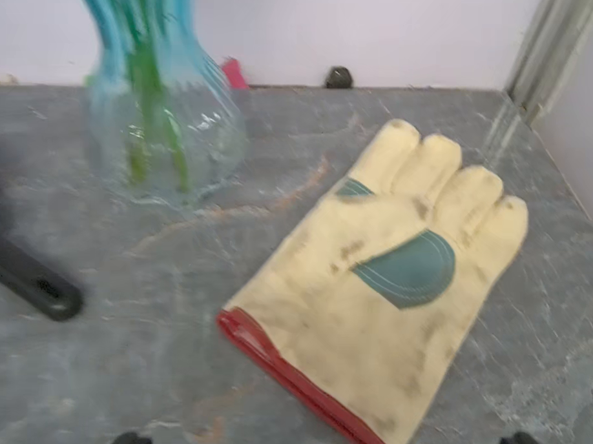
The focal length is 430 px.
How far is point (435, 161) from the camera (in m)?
0.363
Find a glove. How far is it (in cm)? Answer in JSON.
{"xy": [374, 273], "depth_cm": 28.5}
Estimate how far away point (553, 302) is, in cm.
30.0
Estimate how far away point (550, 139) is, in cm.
46.5
